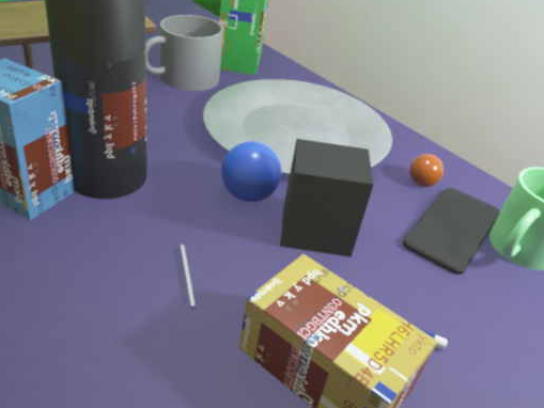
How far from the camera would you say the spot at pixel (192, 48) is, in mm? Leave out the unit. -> 754
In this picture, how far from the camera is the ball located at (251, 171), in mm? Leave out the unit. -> 556
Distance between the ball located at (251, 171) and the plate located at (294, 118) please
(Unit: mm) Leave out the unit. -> 229
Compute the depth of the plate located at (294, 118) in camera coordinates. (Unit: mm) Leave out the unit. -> 760
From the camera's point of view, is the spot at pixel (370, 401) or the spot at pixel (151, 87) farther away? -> spot at pixel (151, 87)
